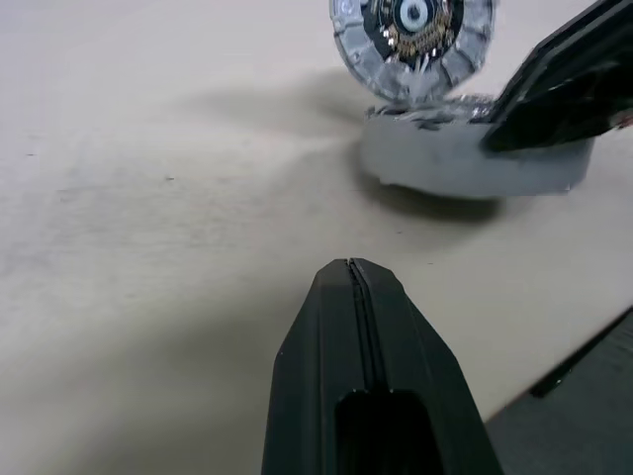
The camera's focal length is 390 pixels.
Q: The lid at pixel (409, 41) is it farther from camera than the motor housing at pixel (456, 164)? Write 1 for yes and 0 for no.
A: 1
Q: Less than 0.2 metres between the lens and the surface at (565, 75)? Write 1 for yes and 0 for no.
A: 1
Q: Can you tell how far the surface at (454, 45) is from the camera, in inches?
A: 6.5 inches
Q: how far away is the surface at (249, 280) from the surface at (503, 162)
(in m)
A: 0.091 metres
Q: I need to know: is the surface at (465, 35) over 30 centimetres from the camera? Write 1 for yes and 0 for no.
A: 0
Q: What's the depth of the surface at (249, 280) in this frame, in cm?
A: 12.8 centimetres
